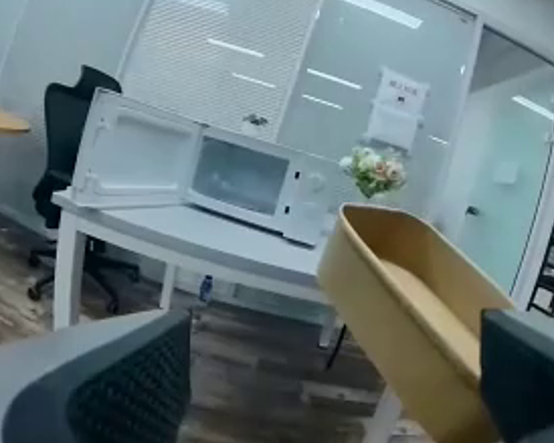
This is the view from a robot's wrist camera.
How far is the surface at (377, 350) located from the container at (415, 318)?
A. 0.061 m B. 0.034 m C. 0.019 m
B.
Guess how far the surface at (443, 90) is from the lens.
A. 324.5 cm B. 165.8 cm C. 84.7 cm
B.
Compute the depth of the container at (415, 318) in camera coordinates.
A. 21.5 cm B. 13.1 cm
B.
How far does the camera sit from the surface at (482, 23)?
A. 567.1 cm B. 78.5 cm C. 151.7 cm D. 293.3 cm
C.
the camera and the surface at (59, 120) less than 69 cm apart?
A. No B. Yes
A.
